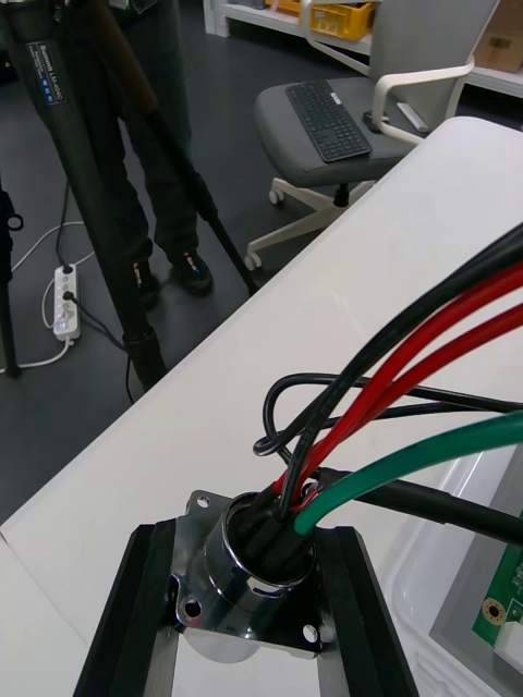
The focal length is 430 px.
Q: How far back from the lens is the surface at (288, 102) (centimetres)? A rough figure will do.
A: I'd estimate 121 centimetres.
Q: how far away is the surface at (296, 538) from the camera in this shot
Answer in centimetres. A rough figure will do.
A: Around 9 centimetres.
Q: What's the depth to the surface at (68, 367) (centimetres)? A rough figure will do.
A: It's about 130 centimetres away.
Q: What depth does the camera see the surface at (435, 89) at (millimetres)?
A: Maybe 1091 millimetres.
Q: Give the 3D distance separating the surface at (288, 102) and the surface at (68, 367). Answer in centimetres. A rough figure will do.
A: 102 centimetres or so.
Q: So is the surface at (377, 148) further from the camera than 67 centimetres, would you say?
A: Yes
